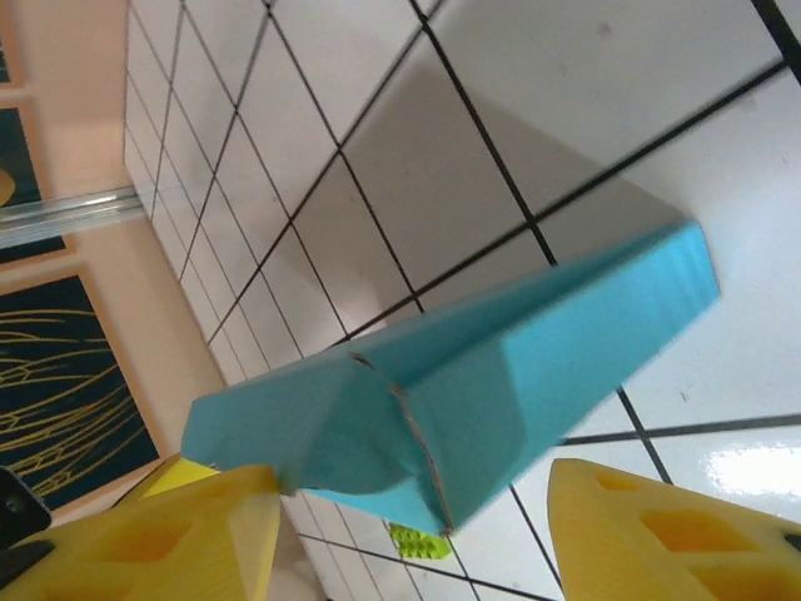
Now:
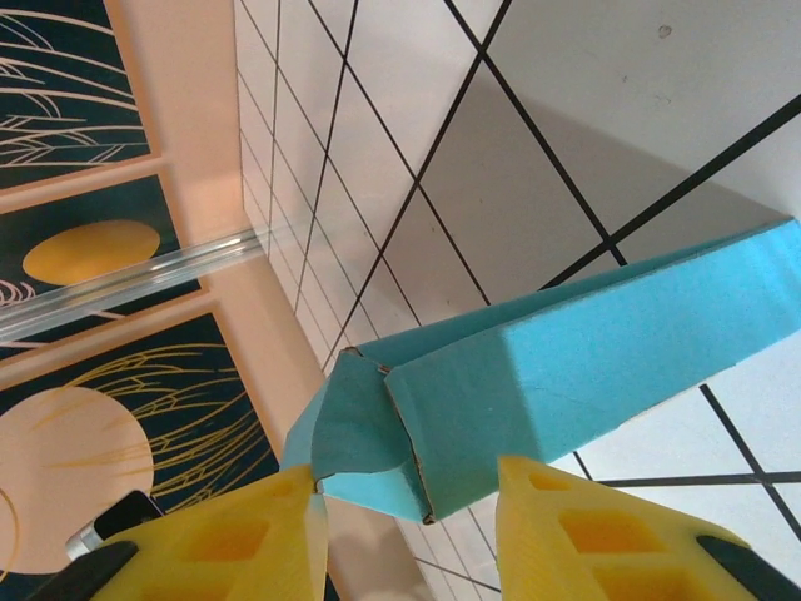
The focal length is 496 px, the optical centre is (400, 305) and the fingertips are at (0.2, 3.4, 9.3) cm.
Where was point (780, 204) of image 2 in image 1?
[679, 203]
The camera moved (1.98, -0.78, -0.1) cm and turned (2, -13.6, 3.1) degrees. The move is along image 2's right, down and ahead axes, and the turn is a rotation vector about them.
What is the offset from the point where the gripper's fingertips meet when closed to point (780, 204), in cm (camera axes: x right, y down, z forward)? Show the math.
Same point in image 1: (679, 203)
Lens distortion: small
Without the rotation = (679, 203) rotated by (-2, 13.6, -3.1) degrees = (851, 182)
Disparity in x = 851 - 780 = 71 px
Pixels from centre = 851 - 400 = 451 px
Depth = (focal length × move right - pixels from centre × move ahead) / disparity = (496 × 1.98 - 451 × (-0.1)) / 71 = (982.08 - (-45.1)) / 71 = 1027.18 / 71 = 14.5 cm
Right of the camera ≈ 11.3 cm
Down from the camera ≈ -3.0 cm
Offset = (right, down, depth) - fingertips = (11.3, -3.0, 14.5) - (0.2, 3.4, 9.3) = (11.1, -6.4, 5.2) cm
If I closed now, would that point be between the fingertips? no
